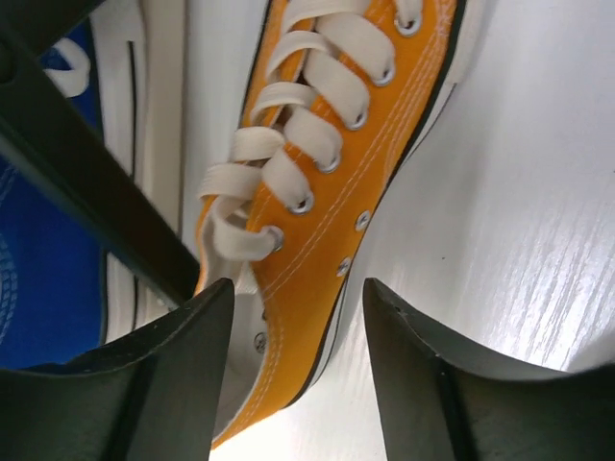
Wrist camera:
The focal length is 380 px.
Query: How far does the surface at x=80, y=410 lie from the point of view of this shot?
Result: 50 mm
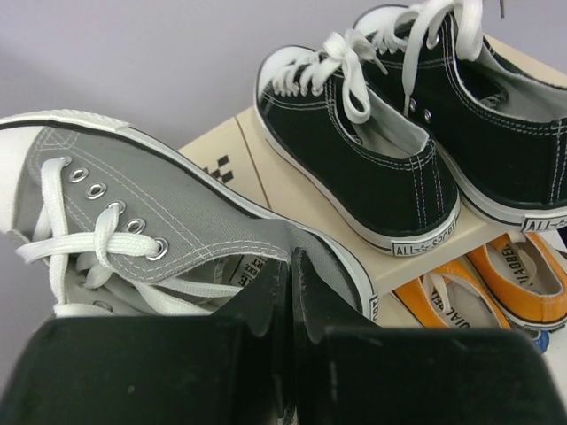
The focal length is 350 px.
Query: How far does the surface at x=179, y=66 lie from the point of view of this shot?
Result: 440 mm
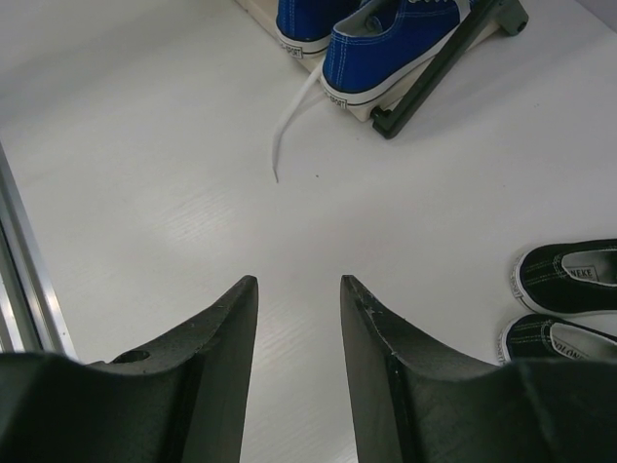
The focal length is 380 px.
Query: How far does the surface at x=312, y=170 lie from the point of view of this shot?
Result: 414 mm
